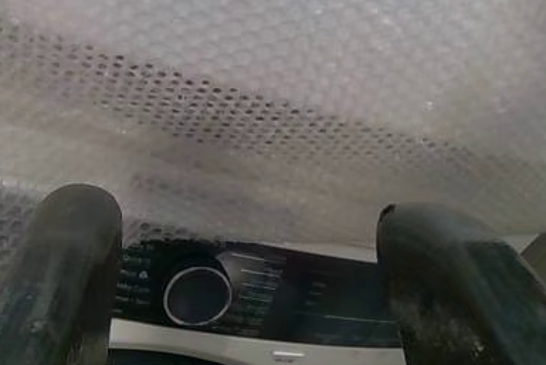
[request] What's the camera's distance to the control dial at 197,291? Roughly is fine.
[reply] 40 cm
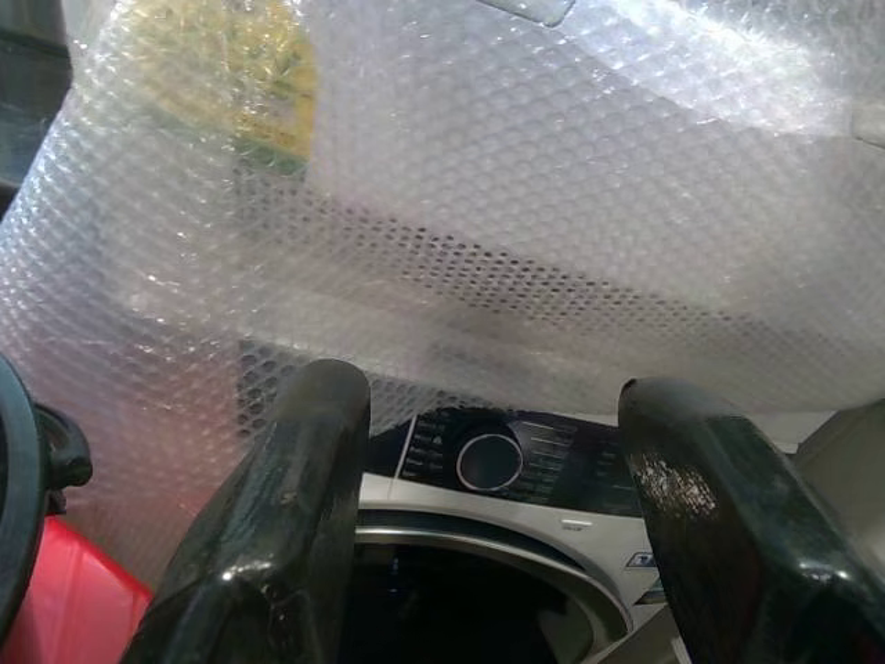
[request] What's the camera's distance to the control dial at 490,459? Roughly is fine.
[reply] 41 cm
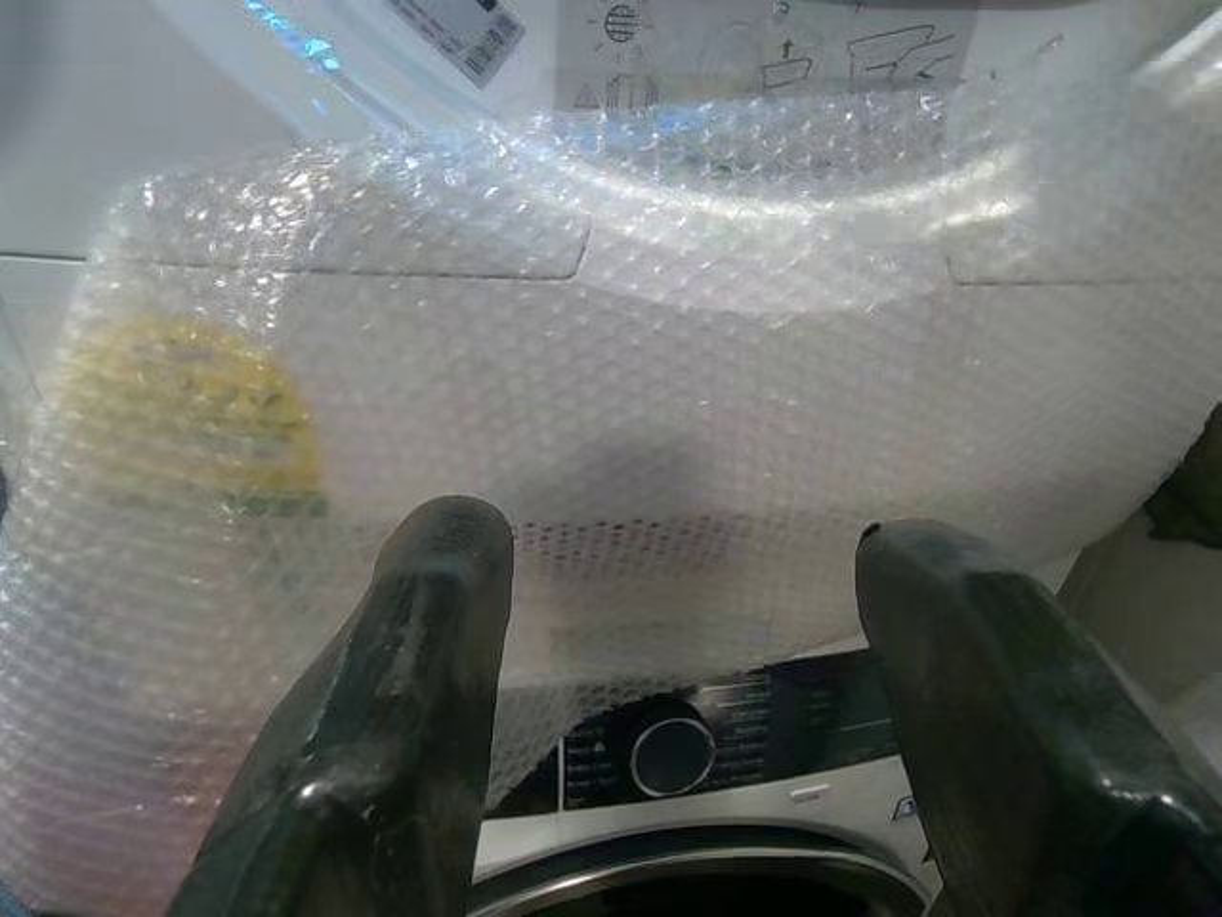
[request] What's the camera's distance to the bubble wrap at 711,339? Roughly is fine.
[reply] 27 cm
